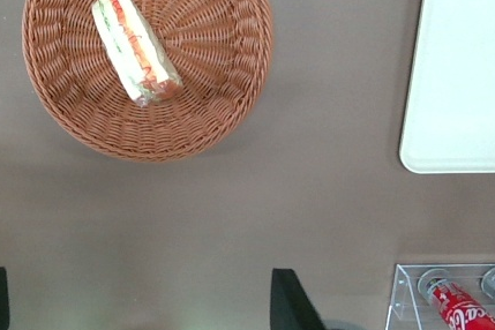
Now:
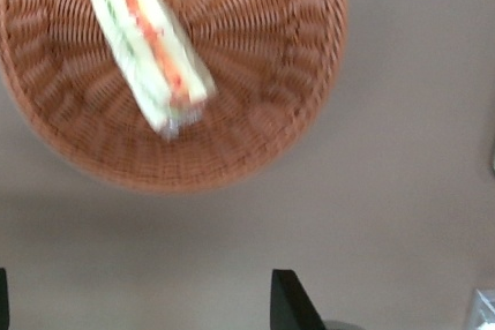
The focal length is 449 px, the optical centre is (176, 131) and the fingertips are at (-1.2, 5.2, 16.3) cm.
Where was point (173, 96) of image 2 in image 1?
[146, 80]
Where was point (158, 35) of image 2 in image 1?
[138, 37]
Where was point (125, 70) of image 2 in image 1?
[114, 63]
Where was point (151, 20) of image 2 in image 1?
[133, 28]
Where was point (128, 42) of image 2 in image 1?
[117, 43]
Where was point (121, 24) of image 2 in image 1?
[113, 31]
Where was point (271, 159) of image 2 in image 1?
[221, 136]
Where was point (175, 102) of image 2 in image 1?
[147, 83]
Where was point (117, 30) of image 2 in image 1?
[110, 36]
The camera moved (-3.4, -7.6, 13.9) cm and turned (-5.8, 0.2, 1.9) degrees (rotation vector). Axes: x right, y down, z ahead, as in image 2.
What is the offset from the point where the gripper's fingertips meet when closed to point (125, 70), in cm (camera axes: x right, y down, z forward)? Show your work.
In image 1: (114, 63)
Lens distortion: small
Corrected for the turn = (114, 63) rotated by (5.8, -0.2, -1.9) degrees = (108, 18)
Parallax in y = 18 − 70 = -52 px
Pixels from centre = 18 − 131 = -113 px
Depth = (focal length × move down − pixels from centre × move ahead) / parallax = (449 × (-7.6) − (-113) × 13.9) / (-52) = (-3412.4 − (-1570.7)) / (-52) = -1841.7 / (-52) = 35.4 cm
Right of the camera = (x − centre x) × depth / focal length = (125 − 176) × 35.4 / 449 = -4.0 cm
Down from the camera = (y − centre y) × depth / focal length = (70 − 131) × 35.4 / 449 = -4.8 cm
From the fingertips = (right, down, depth) − fingertips = (-4.0, -4.8, 35.4) − (-1.2, 5.2, 16.3) = (-2.8, -10.0, 19.1) cm
Would the fingertips close on that exact spot? no
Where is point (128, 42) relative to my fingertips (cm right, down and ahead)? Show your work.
In image 1: (117, 43)
Lens distortion: small
Corrected for the turn = (117, 43) rotated by (5.8, -0.2, -1.9) degrees = (110, -3)
Parallax in y = -3 − 42 = -45 px
Pixels from centre = -3 − 131 = -134 px
Depth = (focal length × move down − pixels from centre × move ahead) / parallax = (449 × (-7.6) − (-134) × 13.9) / (-45) = (-3412.4 − (-1862.6)) / (-45) = -1549.8 / (-45) = 34.4 cm
Right of the camera = (x − centre x) × depth / focal length = (128 − 176) × 34.4 / 449 = -3.7 cm
Down from the camera = (y − centre y) × depth / focal length = (42 − 131) × 34.4 / 449 = -6.8 cm
From the fingertips = (right, down, depth) − fingertips = (-3.7, -6.8, 34.4) − (-1.2, 5.2, 16.3) = (-2.5, -12.0, 18.1) cm
Would the fingertips close on that exact spot? no
